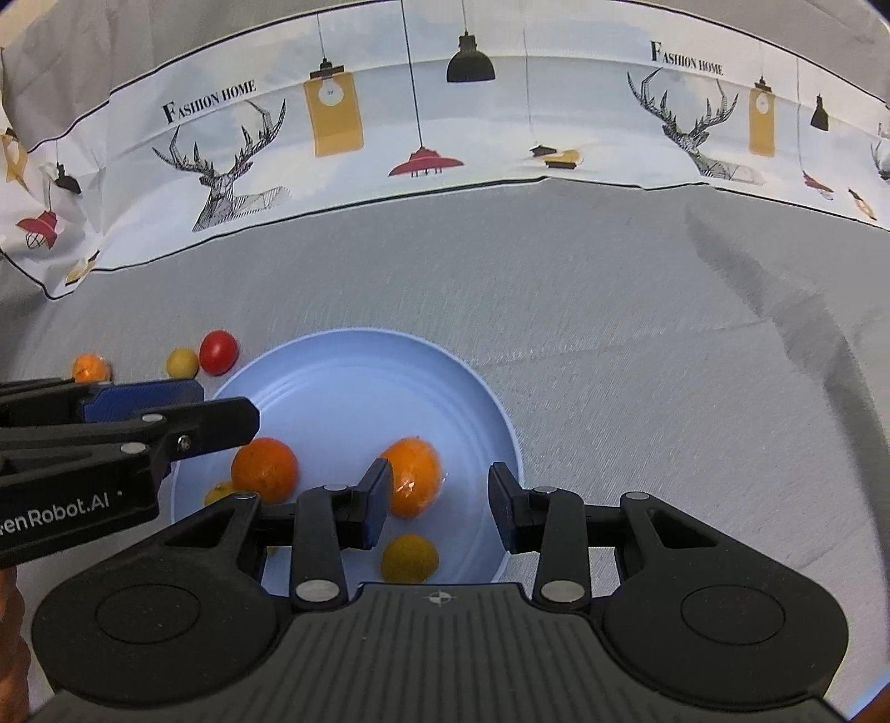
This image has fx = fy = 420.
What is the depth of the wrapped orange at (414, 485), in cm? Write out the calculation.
Real span ≈ 3.9 cm
Edge pixels: (406, 437), (420, 514)
Apparent span = √((420 - 406)² + (514 - 437)²) = 78 px
Depth = focal length × real span / apparent span = 420 × 3.9 / 78 = 21.0 cm
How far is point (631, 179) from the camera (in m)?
0.386
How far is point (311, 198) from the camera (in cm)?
40.1
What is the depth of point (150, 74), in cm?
32.4
